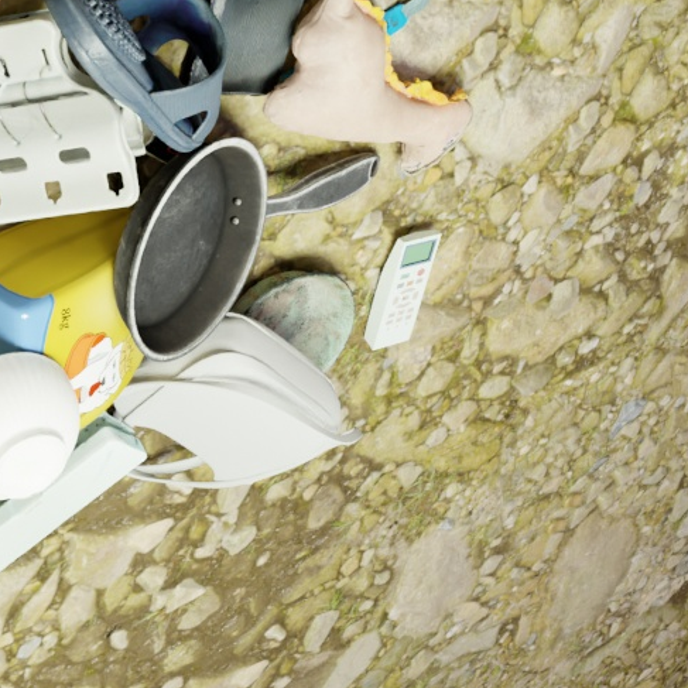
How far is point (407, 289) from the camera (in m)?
1.314
